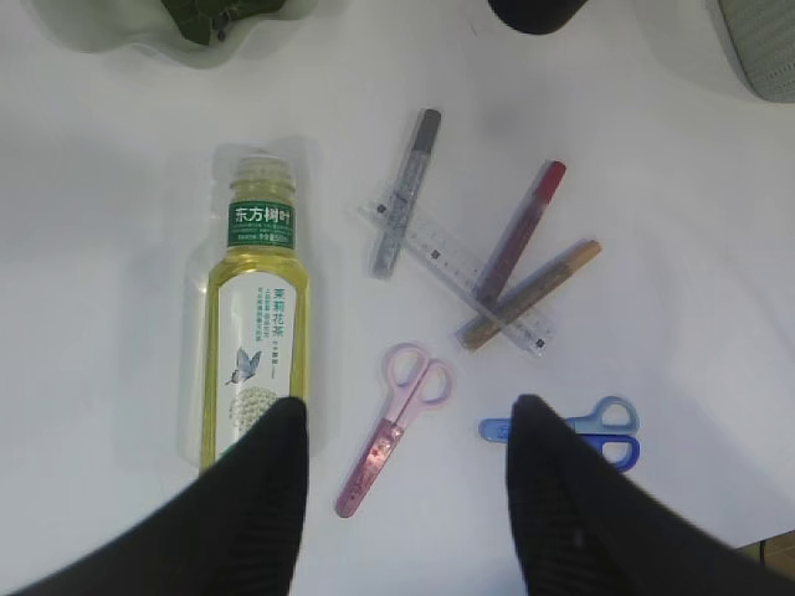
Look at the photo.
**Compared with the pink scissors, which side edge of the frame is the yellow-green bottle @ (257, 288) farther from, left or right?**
Right

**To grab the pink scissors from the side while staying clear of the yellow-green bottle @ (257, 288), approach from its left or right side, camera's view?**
Right

